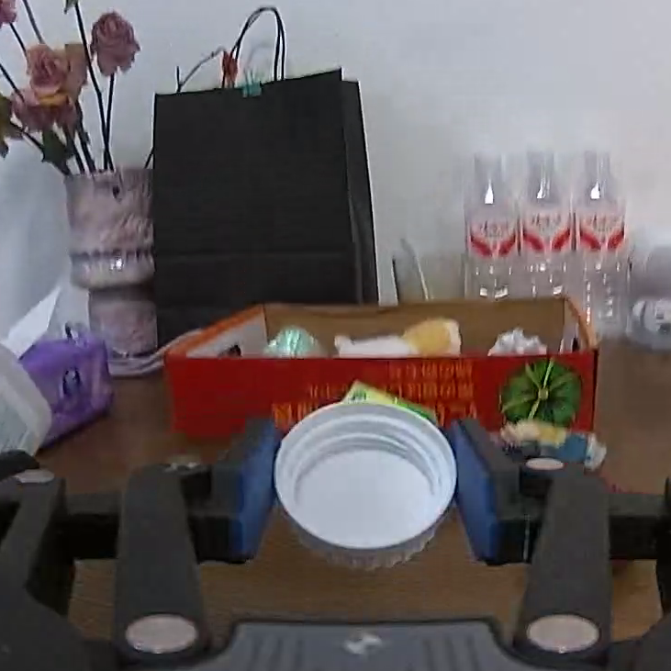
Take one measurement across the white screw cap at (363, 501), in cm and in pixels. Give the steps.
Actual size ~ 2.9 cm
Opposite edges: (362, 564), (367, 403)
Size in the image = sqrt((367 - 362)**2 + (564 - 403)**2) = 161 px
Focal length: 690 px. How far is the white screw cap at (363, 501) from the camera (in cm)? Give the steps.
Depth = focal length * actual size / size in the image = 690 * 2.9 / 161 = 12.4 cm
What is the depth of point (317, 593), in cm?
30.0
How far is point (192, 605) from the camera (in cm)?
6.1
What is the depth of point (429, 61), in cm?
79.5
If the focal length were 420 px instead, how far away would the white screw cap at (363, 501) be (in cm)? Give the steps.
Depth = focal length * actual size / size in the image = 420 * 2.9 / 161 = 7.6 cm
